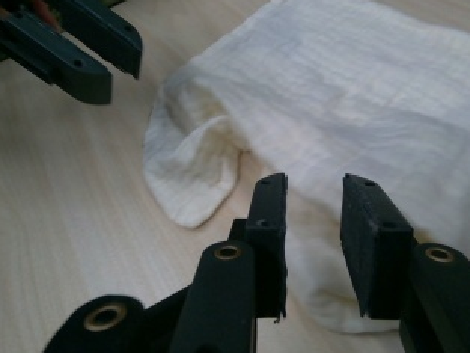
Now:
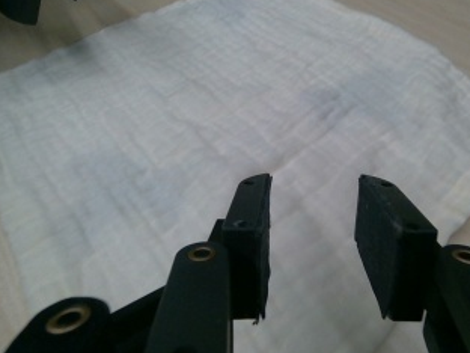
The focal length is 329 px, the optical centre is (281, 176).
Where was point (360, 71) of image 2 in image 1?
[452, 103]
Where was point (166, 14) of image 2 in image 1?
[216, 49]
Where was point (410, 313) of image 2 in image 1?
on the gripper
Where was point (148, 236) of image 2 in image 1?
hidden
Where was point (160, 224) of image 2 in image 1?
hidden
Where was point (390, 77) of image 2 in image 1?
out of view
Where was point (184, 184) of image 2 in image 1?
hidden
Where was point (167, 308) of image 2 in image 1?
on the gripper
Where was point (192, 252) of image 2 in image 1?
on the gripper
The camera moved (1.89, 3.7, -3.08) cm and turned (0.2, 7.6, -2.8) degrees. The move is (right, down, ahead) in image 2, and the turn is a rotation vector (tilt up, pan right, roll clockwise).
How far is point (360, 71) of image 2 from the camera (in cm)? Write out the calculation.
In image 1: (452, 103)
Lens distortion: small
With the camera's turn undone = (452, 103) rotated by (-0.2, -7.6, 2.8) degrees = (403, 115)
Shift in y = 115 - 71 = 44 px
Pixels from centre = 115 - 176 = -61 px
Depth = (focal length · move down - pixels from centre · move ahead) / shift = (329 · 3.7 - (-61) · (-3.08)) / 44 = (1217.3 - 187.88) / 44 = 1029.42 / 44 = 23.4 cm
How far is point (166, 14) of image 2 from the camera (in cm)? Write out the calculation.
In image 1: (216, 49)
Lens distortion: small
With the camera's turn undone = (216, 49) rotated by (-0.2, -7.6, 2.8) degrees = (176, 42)
Shift in y = 42 - 14 = 28 px
Pixels from centre = 42 - 176 = -134 px
Depth = (focal length · move down - pixels from centre · move ahead) / shift = (329 · 3.7 - (-134) · (-3.08)) / 28 = (1217.3 - 412.72) / 28 = 804.58 / 28 = 28.7 cm
